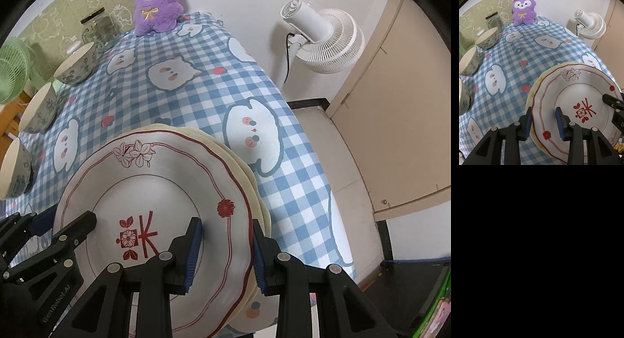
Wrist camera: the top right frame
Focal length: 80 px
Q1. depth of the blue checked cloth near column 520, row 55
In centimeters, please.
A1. 23.5

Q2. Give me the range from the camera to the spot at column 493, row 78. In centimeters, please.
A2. 20.6

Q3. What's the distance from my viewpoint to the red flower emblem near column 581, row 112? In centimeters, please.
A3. 11.7

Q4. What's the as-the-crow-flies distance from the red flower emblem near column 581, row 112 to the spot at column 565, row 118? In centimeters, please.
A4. 5.4

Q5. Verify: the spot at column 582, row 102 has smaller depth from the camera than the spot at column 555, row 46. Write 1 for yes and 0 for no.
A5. 1

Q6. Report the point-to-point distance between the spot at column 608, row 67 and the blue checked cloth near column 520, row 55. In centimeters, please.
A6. 126.6

